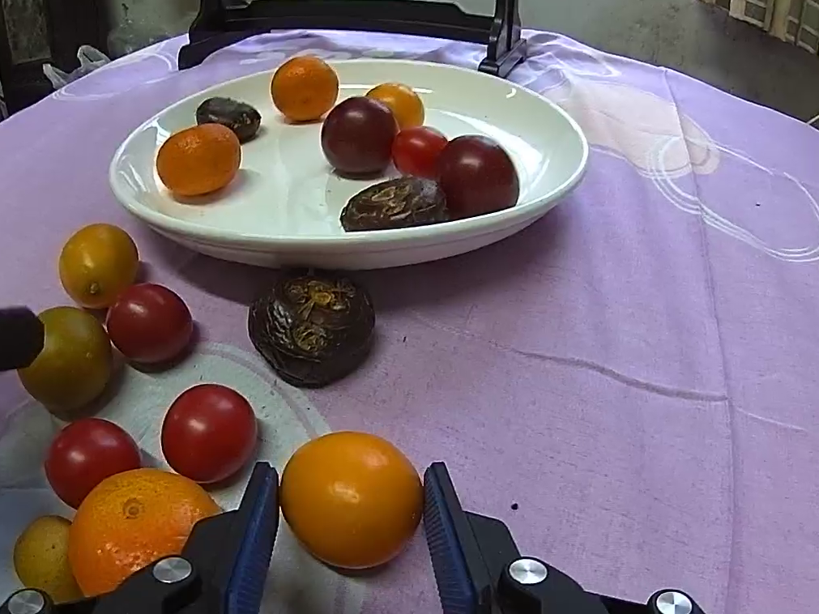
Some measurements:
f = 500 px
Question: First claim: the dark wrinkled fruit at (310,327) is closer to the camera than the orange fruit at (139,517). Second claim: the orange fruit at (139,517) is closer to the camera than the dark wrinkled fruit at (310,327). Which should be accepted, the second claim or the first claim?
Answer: The second claim

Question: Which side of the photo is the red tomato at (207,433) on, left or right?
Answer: Left

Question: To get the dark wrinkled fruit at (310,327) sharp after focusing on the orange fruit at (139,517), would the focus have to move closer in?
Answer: No

